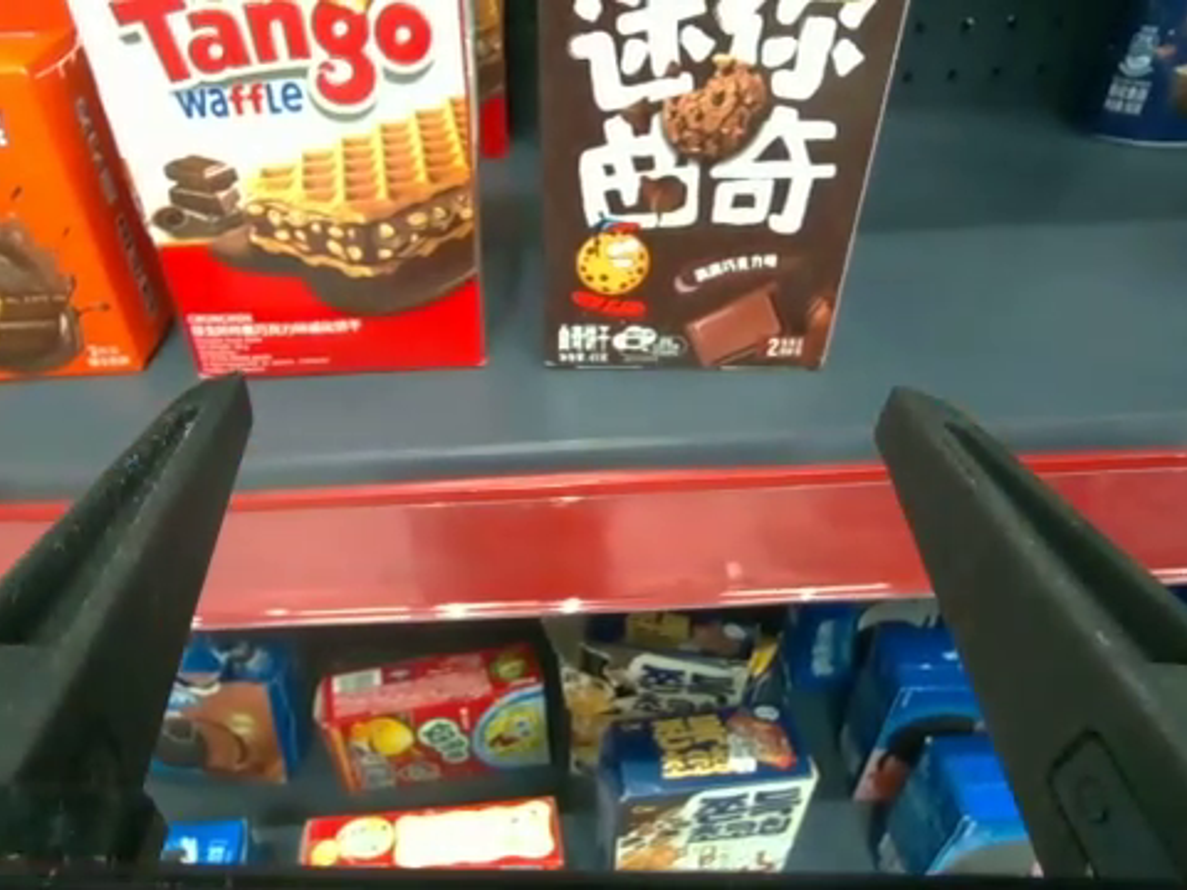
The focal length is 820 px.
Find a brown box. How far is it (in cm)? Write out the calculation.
Location: (710, 102)
Edges: (545, 184), (864, 184)
Span in the image = 864 - 545 = 319 px
True span ≈ 8.8 cm
Distance from the camera = focal length · true span / span in the image = 820 · 8.8 / 319 = 22.6 cm
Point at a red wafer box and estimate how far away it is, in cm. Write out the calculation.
Location: (485, 836)
Edges: (305, 834), (560, 834)
Span in the image = 560 - 305 = 255 px
True span ≈ 14.5 cm
Distance from the camera = focal length · true span / span in the image = 820 · 14.5 / 255 = 46.6 cm
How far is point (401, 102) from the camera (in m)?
0.218
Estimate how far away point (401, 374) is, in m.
0.272
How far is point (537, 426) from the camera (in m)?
0.245
